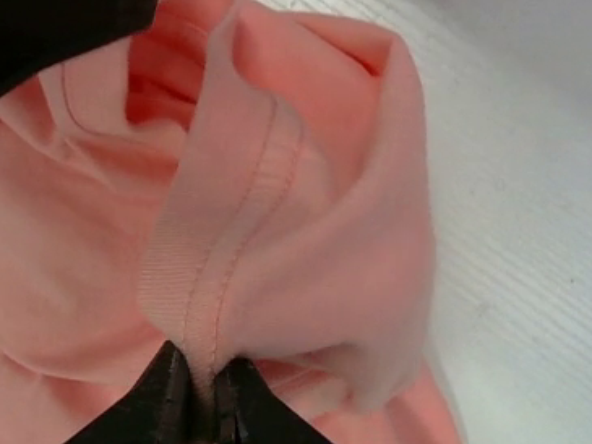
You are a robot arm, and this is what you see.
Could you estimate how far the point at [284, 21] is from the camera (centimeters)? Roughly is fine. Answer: 20
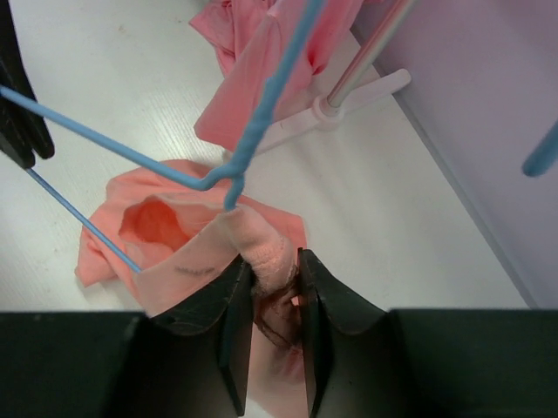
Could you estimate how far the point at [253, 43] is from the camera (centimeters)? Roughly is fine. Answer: 29
